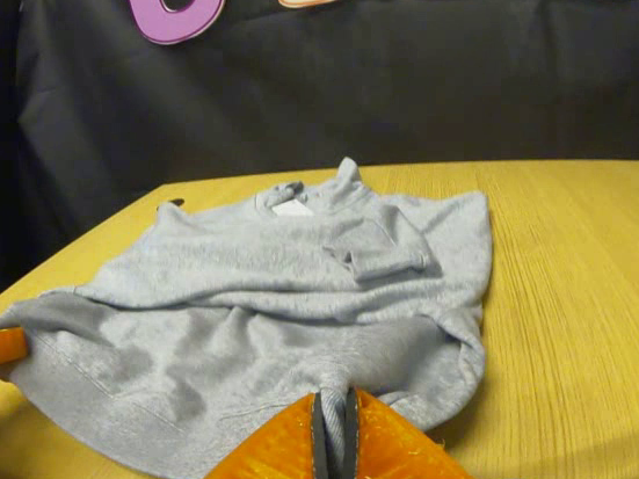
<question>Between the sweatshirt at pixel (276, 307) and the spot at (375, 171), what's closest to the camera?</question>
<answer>sweatshirt at pixel (276, 307)</answer>
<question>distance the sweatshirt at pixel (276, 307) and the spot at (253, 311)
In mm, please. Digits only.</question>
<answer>26</answer>
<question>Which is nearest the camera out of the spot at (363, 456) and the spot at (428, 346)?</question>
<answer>spot at (363, 456)</answer>
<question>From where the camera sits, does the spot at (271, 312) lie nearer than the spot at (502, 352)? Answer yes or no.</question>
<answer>no</answer>
